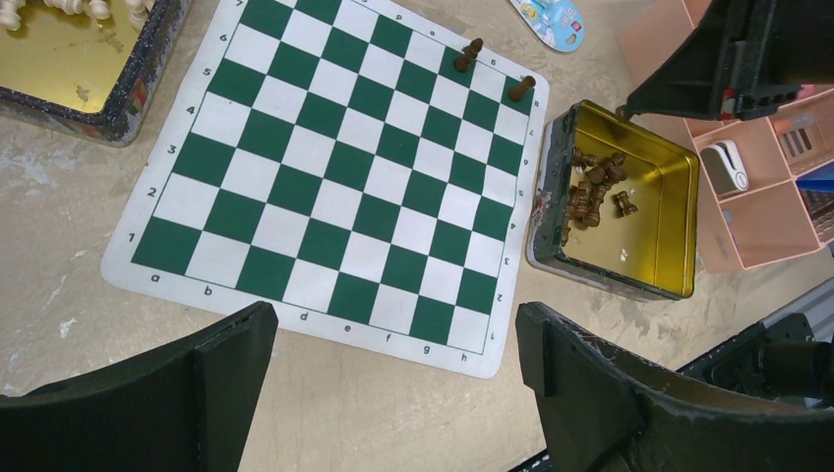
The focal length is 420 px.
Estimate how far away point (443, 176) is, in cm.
40.9
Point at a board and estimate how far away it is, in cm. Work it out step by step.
Location: (328, 202)
Edges: (166, 122), (529, 212)
Apparent span = sqrt((529 - 166)^2 + (212 - 122)^2) = 374 px
Real span: about 33.6 cm
Distance = focal length * real span / apparent span = 420 * 33.6 / 374 = 37.7 cm
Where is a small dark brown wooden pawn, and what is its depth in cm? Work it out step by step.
Location: (516, 90)
Edges: (510, 99), (532, 77)
Apparent span = sqrt((532 - 510)^2 + (99 - 77)^2) = 31 px
Real span: about 3.2 cm
Distance = focal length * real span / apparent span = 420 * 3.2 / 31 = 43.4 cm
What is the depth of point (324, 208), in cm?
36.3
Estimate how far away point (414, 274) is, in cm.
38.2
